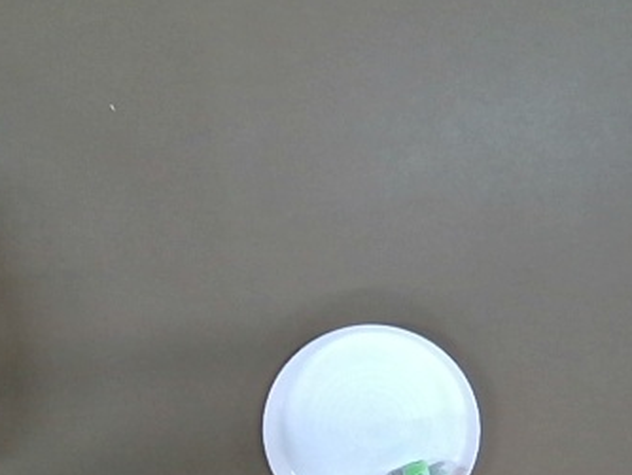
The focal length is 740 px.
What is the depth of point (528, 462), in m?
0.64
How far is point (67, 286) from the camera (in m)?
0.62
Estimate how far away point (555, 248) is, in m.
0.61
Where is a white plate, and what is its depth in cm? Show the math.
Location: (369, 402)
Endpoints: (263, 430), (479, 430)
Span in pixels = 479 - 263 = 216 px
Physical span: about 18.4 cm
Depth = focal length * physical span / span in pixels = 740 * 18.4 / 216 = 63.0 cm
